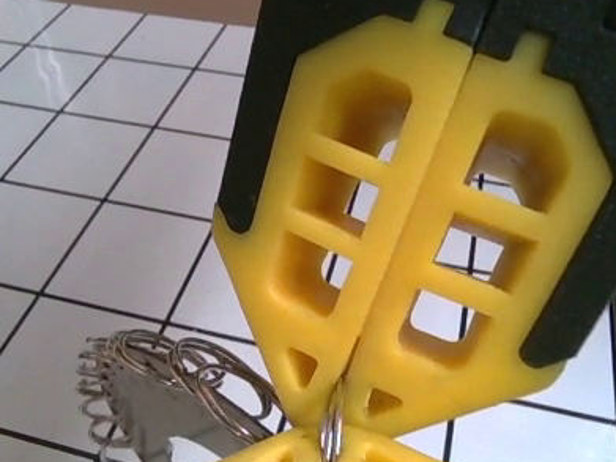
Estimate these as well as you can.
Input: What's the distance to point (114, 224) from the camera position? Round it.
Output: Roughly 50cm.
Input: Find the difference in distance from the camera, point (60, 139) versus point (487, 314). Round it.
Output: Roughly 49cm.
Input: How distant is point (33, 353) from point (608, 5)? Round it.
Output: Roughly 43cm.
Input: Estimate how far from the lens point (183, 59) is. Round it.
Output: Roughly 66cm.
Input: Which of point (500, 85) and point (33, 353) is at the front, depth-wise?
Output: Point (500, 85).
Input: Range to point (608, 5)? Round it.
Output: Roughly 6cm.
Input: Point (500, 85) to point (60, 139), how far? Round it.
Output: Roughly 57cm.
